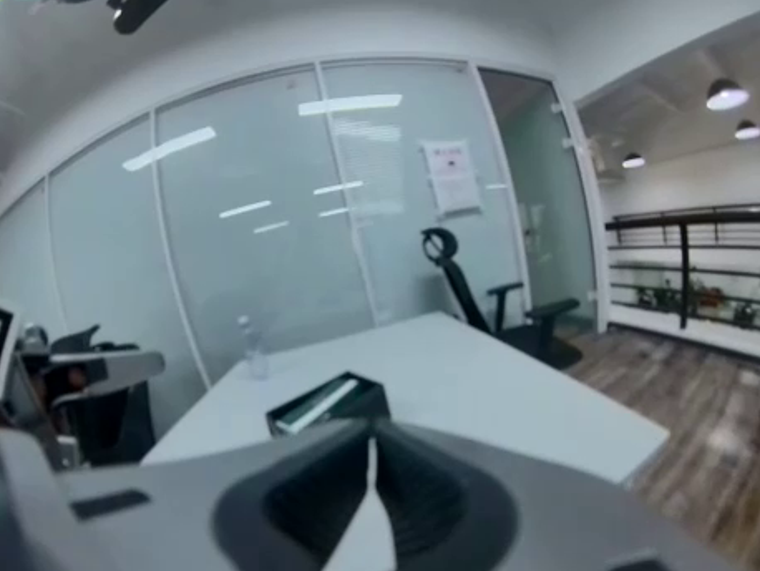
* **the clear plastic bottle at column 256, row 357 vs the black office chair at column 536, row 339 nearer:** clear plastic bottle
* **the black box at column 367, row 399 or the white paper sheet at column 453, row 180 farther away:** white paper sheet
